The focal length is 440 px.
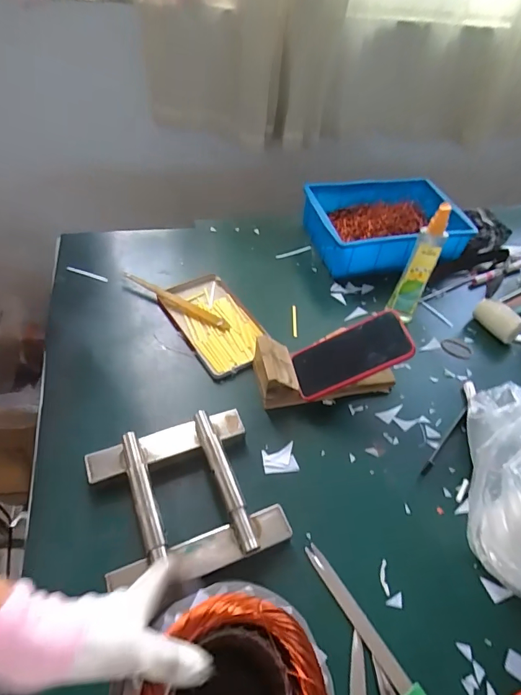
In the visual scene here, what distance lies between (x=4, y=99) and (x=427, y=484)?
1.455 metres

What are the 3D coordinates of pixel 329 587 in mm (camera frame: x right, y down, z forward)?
(75, 263, 476)

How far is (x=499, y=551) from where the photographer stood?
0.471 meters

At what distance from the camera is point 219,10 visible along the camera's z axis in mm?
1002

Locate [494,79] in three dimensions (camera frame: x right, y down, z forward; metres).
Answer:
(0.629, -0.719, 1.168)

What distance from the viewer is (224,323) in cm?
70.2

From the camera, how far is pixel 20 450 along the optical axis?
3.390 ft

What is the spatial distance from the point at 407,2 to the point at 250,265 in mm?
841

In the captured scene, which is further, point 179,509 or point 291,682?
point 179,509

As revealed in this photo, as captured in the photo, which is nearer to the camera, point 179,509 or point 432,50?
point 179,509

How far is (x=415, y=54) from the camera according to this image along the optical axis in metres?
1.122

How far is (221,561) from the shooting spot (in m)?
0.458

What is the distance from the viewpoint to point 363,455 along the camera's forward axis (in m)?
0.581

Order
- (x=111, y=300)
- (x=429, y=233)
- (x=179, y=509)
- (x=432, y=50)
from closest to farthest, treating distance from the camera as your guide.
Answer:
1. (x=179, y=509)
2. (x=429, y=233)
3. (x=111, y=300)
4. (x=432, y=50)

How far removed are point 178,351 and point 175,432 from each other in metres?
0.155

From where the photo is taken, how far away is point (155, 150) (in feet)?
4.720

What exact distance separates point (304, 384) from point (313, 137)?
2.616 feet

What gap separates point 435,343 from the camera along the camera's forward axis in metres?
0.728

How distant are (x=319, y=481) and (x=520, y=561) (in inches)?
8.93

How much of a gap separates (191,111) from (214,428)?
828mm

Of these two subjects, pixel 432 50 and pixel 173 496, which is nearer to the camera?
pixel 173 496

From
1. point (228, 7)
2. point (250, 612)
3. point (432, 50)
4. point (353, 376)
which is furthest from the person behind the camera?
point (432, 50)

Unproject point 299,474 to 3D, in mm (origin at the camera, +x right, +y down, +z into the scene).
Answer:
(50, 163, 558)
